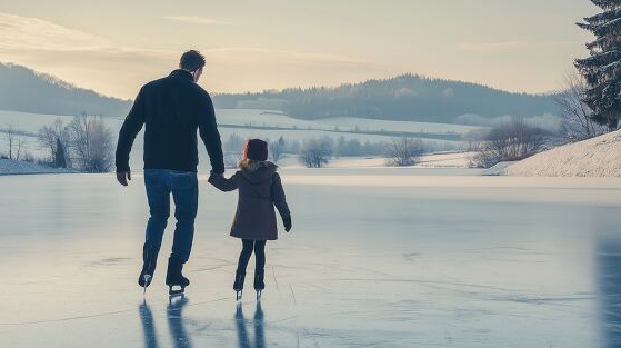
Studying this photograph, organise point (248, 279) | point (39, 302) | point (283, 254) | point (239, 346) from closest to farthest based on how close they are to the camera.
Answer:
point (239, 346) < point (39, 302) < point (248, 279) < point (283, 254)

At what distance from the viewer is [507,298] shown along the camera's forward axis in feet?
24.7

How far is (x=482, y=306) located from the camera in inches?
280

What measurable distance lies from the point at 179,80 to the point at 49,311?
232cm

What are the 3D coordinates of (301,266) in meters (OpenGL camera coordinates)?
(-0.10, -1.05, -9.84)

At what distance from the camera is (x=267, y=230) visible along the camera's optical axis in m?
7.55

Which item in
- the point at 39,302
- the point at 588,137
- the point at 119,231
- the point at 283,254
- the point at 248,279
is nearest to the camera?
the point at 39,302

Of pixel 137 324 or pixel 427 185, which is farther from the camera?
pixel 427 185

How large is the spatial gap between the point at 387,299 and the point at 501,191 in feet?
80.7

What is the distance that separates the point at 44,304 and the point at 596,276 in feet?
17.9

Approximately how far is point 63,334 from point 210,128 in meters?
2.45

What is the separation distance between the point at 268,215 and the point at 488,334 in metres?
2.37

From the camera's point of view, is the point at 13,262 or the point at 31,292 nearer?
the point at 31,292

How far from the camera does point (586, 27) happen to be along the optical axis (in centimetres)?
5966

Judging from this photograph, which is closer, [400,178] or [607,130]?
[400,178]

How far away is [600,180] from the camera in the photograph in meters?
42.4

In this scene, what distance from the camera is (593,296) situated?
766cm

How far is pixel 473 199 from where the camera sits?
2558 cm

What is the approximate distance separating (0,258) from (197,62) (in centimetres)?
437

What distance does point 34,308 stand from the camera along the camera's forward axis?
23.2ft

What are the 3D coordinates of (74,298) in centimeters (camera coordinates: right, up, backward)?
(-206, -109, -753)

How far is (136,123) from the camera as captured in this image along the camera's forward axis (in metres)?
7.89

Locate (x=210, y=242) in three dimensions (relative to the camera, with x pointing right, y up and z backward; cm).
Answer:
(-145, -100, -1248)
